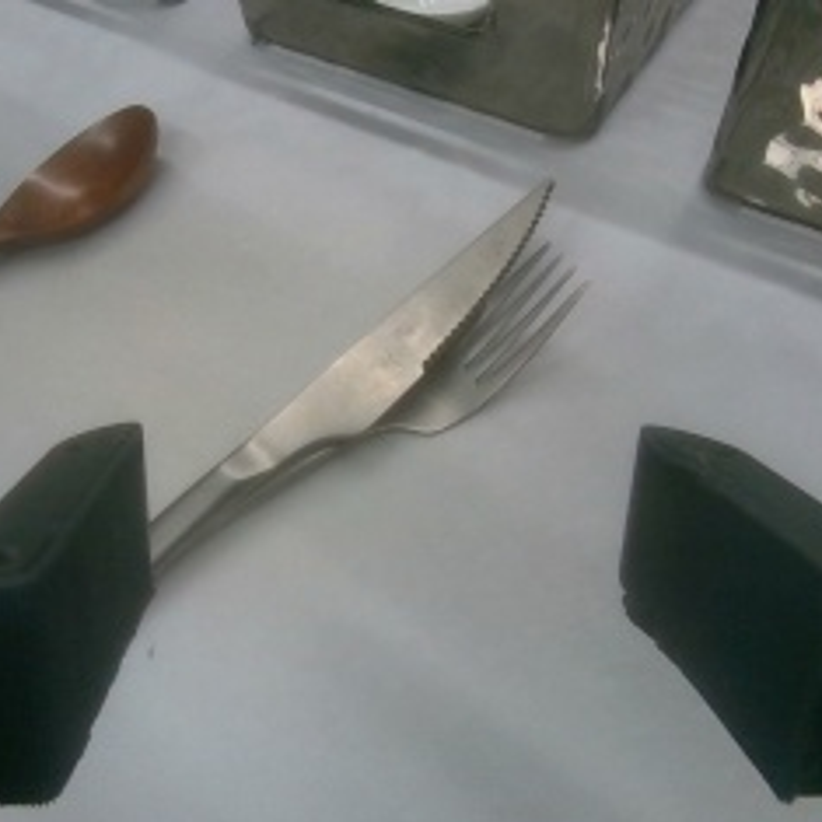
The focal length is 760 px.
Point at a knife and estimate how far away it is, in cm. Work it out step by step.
Pixel: (376, 372)
Opposite edges: (339, 361), (382, 411)
Apparent size = √((382 − 339)² + (411 − 361)²) = 66 px
Real size ≈ 1.9 cm
Distance = focal length × real size ÷ apparent size = 760 × 1.9 ÷ 66 = 21.9 cm
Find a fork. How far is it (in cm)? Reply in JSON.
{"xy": [501, 337], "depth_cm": 22.3}
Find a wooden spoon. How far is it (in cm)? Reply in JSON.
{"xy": [89, 180], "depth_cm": 26.5}
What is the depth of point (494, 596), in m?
0.189
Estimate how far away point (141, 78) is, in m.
0.313
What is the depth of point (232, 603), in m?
0.200
